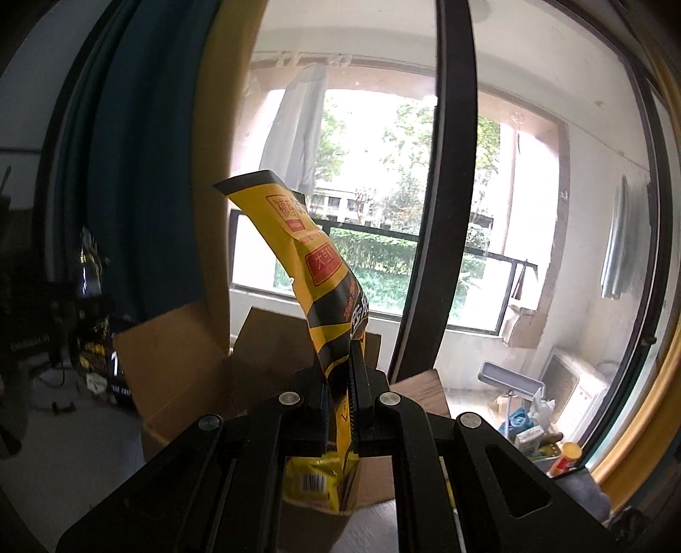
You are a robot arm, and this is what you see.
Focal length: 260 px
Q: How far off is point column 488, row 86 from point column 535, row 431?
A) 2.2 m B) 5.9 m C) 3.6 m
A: A) 2.2 m
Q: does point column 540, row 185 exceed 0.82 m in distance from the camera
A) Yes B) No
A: A) Yes
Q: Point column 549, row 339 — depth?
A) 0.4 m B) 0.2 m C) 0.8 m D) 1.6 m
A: D) 1.6 m
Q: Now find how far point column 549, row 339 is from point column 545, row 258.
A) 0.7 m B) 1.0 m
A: A) 0.7 m
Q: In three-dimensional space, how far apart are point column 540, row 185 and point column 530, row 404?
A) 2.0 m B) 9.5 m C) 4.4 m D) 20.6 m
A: A) 2.0 m
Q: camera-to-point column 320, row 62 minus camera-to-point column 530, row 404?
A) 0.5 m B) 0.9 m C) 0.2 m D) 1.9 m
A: B) 0.9 m
